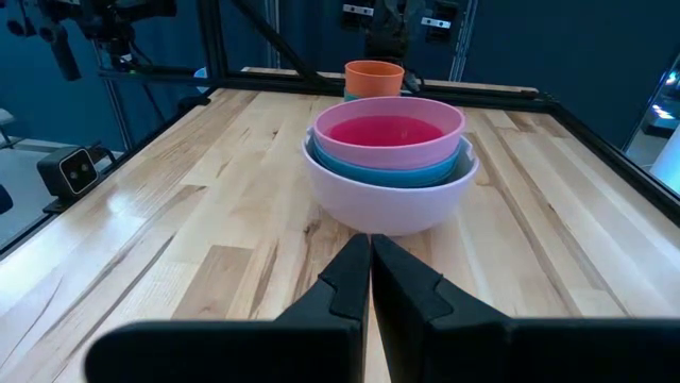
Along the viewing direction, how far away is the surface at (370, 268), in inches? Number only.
3.2
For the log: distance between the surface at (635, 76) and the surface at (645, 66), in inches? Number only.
1.6
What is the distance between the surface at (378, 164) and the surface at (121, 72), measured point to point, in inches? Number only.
29.8
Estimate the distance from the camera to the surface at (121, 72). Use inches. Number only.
30.7
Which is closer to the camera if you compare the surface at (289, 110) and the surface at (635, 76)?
surface at (289, 110)
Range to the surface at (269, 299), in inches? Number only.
11.9
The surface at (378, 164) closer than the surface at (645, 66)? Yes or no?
yes
